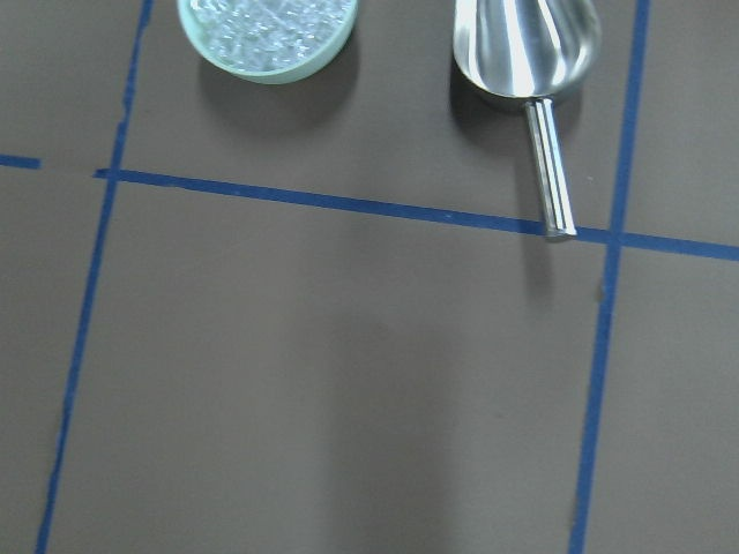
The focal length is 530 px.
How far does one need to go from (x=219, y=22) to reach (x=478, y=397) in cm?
34.0

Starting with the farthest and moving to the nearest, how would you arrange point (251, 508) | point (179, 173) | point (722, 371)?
point (179, 173) → point (251, 508) → point (722, 371)

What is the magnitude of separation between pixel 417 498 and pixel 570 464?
111 mm

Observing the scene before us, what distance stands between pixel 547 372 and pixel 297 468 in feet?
0.649

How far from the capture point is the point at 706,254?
371 mm

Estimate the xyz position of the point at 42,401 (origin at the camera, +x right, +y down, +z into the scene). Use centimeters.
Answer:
(-27.2, 10.4, 44.1)

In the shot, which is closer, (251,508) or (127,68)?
(251,508)

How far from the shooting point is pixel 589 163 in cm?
39.0

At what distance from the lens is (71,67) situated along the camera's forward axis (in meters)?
0.467

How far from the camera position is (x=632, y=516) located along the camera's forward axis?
0.362m

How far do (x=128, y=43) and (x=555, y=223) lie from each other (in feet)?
1.268

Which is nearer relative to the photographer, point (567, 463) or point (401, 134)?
point (567, 463)

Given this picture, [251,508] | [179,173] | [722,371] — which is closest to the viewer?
[722,371]

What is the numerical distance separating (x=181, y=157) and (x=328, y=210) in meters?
0.134

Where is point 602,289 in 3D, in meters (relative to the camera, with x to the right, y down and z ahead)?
(0.165, 0.010, 0.380)

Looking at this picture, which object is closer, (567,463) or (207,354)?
(567,463)

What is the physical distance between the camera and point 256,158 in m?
0.431

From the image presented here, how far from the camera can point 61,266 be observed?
1.475 feet

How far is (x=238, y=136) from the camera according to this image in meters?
0.435

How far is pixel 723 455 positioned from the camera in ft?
1.172

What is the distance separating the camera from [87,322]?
441mm

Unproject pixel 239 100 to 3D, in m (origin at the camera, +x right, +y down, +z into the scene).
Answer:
(-0.108, -0.143, 0.438)

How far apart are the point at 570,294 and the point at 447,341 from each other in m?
0.094
